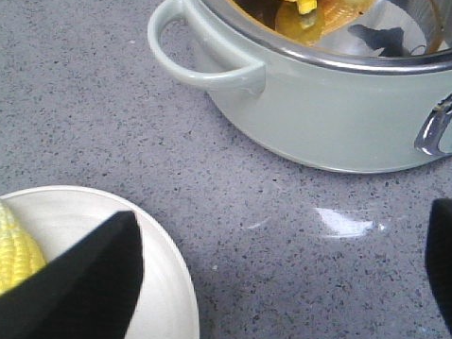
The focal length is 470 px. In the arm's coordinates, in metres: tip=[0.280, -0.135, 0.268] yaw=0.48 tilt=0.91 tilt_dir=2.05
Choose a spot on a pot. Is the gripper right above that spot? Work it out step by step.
Pot: pixel (351, 119)
Spot straight below the gripper: (278, 329)
Offset right in the picture ≈ 0.038 m
Offset up in the picture ≈ 0.094 m
Picture right, in the arm's axes = (cos(yaw), sin(yaw)) = (cos(0.48), sin(0.48)) = (0.887, 0.462)
Picture up, in the arm's axes = (-sin(yaw), cos(yaw)) = (-0.462, 0.887)
Move = offset right × picture right + offset up × picture up = 0.038 × (0.887, 0.462) + 0.094 × (-0.462, 0.887) = (-0.010, 0.101) m
New position = tip + move = (0.280, -0.135) + (-0.010, 0.101) = (0.270, -0.034) m
Distance to move = √((-0.010)² + 0.101²) = 0.101 m
Lined up (within 0.02 m)? 0.101 ≥ 0.02, so no
